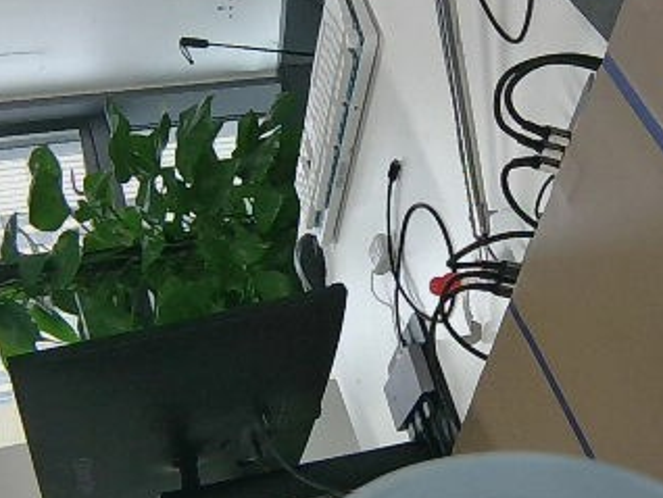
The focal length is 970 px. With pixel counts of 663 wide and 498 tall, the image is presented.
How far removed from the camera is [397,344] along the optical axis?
50.11 inches

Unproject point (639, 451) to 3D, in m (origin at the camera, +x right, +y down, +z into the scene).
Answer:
(0.196, 0.129, 0.604)

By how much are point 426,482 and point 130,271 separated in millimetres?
3001

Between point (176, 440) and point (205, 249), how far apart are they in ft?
6.388

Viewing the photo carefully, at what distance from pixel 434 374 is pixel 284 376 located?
183 millimetres

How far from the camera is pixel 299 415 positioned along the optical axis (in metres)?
1.140

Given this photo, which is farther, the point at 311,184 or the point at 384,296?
the point at 311,184

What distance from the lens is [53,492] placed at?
110.2cm

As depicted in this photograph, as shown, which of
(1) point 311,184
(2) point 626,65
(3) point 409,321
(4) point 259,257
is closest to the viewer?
(2) point 626,65

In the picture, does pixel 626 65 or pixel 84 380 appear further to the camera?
pixel 84 380

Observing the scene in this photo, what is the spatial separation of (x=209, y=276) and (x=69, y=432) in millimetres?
2050

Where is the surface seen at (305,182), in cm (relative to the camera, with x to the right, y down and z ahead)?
(-4.0, -10.4, 151.8)

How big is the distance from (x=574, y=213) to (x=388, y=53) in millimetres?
552

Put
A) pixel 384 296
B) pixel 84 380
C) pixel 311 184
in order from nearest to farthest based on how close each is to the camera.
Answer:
1. pixel 84 380
2. pixel 384 296
3. pixel 311 184

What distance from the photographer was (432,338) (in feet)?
3.634

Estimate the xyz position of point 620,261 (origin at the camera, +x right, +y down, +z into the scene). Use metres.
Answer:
(0.180, 0.008, 0.590)

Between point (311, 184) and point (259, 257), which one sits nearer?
point (311, 184)

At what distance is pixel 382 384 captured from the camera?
136.3 centimetres

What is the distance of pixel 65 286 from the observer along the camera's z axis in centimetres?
295.9

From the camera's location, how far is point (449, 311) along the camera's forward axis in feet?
3.366

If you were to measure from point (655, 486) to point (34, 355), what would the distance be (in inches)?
32.20

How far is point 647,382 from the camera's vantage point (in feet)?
1.915

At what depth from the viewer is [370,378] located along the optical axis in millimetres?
1419
